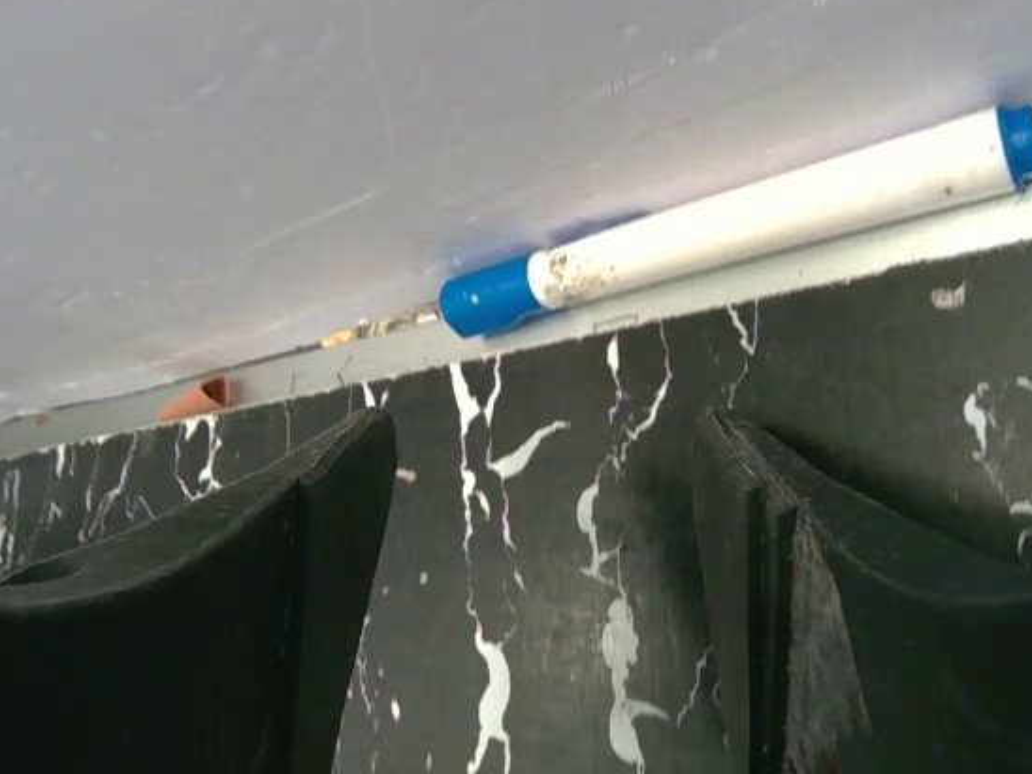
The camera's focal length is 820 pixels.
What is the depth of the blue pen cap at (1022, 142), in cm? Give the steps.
Real span ≈ 1.4 cm
Edges: (1015, 108), (1031, 184)
Span in the image = √((1031 - 1015)² + (184 - 108)²) = 78 px
Distance = focal length · real span / span in the image = 820 · 1.4 / 78 = 14.7 cm
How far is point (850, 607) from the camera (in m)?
0.066
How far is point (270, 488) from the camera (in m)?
0.100
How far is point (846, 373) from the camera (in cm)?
14.2
